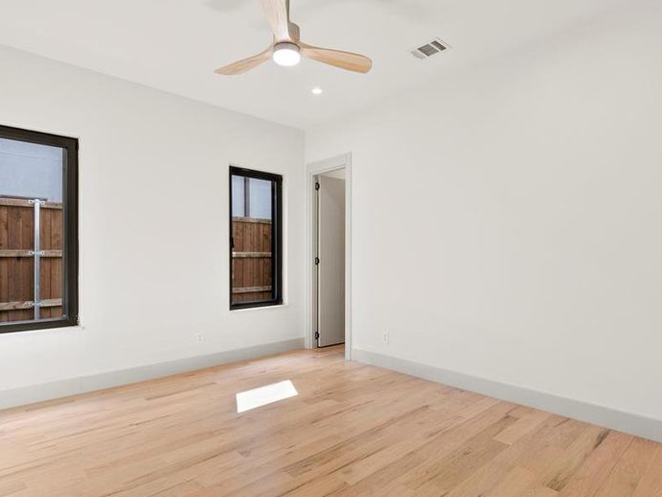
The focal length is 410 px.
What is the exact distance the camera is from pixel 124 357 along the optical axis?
3.68 m

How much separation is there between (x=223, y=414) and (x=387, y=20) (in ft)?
10.0

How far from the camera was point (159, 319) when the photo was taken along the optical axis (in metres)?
3.92

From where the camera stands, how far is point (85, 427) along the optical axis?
107 inches

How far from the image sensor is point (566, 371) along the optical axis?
10.2 feet

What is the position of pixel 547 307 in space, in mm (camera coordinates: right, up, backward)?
(1616, -442, -3191)

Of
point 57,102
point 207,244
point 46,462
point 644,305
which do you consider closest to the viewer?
point 46,462

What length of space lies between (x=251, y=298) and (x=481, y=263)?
2.70 m

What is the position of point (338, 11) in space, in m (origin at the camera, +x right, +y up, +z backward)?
(0.04, 1.59, -2.79)

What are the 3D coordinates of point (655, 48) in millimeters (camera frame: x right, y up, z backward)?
(2058, 1271, -2767)

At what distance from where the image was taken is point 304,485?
2079mm

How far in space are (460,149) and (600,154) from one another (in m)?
1.08

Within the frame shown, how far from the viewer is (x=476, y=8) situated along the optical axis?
281 cm

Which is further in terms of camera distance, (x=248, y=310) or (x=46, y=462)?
(x=248, y=310)

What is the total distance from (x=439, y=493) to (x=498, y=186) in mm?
2395

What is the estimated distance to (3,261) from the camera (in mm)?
3314

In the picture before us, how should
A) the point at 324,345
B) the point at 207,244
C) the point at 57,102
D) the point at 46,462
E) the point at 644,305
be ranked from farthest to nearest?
the point at 324,345
the point at 207,244
the point at 57,102
the point at 644,305
the point at 46,462

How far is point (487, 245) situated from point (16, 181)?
160 inches

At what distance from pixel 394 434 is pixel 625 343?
5.42ft

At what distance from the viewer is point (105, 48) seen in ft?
10.4

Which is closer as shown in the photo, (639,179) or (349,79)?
(639,179)

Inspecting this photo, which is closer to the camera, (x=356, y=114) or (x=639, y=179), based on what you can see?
(x=639, y=179)

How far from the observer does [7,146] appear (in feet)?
10.9
